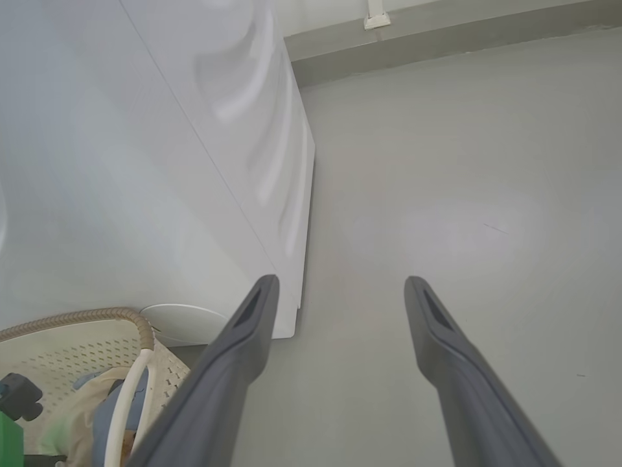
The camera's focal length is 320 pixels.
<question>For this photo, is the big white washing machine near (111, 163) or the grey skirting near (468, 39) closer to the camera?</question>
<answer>The big white washing machine is closest.</answer>
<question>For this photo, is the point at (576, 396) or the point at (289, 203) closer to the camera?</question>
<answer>The point at (576, 396) is closest.</answer>
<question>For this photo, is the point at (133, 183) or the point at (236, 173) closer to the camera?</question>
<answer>The point at (133, 183) is closest.</answer>
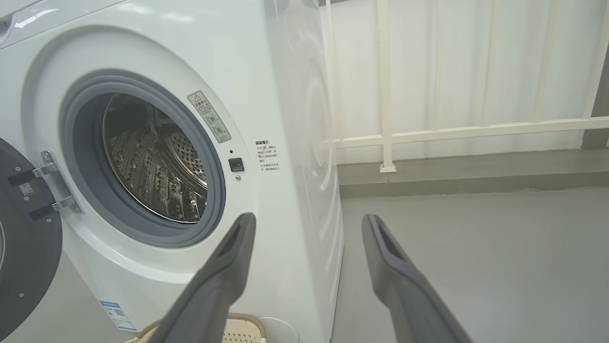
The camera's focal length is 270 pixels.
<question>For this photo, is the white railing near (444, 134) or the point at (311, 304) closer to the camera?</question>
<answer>The point at (311, 304) is closest.</answer>
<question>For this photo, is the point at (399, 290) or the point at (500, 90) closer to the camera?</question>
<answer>The point at (399, 290) is closest.</answer>
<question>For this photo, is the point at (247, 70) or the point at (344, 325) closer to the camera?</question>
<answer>The point at (247, 70) is closest.</answer>
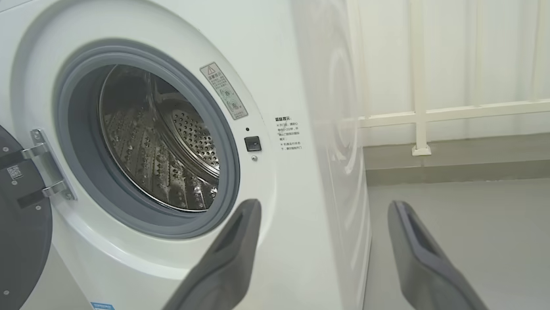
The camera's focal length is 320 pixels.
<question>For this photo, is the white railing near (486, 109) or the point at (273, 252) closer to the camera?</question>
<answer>The point at (273, 252) is closest.</answer>
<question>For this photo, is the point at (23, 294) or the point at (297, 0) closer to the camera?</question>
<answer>The point at (297, 0) is closest.</answer>
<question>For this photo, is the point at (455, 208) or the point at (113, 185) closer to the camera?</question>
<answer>The point at (113, 185) is closest.</answer>
